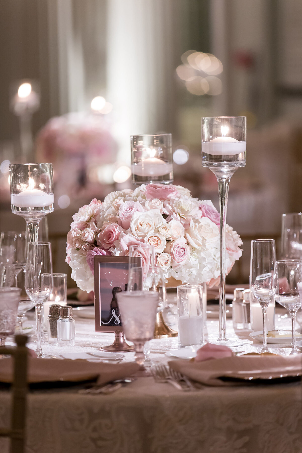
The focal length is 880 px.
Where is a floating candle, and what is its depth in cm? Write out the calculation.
Position in the image: (31, 199)
Endpoints: (10, 199), (53, 198)
Apparent size = √((53 − 10)² + (199 − 198)²) = 43 px
Real size ≈ 8.1 cm
Depth = focal length × real size / apparent size = 880 × 8.1 / 43 = 165.8 cm
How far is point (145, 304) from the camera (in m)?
1.360
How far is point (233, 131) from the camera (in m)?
1.634
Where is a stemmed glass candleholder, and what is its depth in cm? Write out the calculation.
Position in the image: (223, 169)
Endpoints: (223, 116), (223, 343)
Apparent size = 343 − 116 = 227 px
Real size ≈ 42.2 cm
Depth = focal length × real size / apparent size = 880 × 42.2 / 227 = 163.6 cm
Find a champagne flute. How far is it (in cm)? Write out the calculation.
Position in the image: (263, 277)
Endpoints: (262, 239), (264, 351)
Apparent size = √((264 − 262)² + (351 − 239)²) = 112 px
Real size ≈ 19.9 cm
Depth = focal length × real size / apparent size = 880 × 19.9 / 112 = 156.4 cm
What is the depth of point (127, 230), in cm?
161.3
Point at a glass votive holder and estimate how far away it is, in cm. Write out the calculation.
Position in the image: (190, 315)
Endpoints: (189, 285), (190, 347)
Apparent size = √((190 − 189)² + (347 − 285)²) = 62 px
Real size ≈ 11.1 cm
Depth = focal length × real size / apparent size = 880 × 11.1 / 62 = 157.5 cm
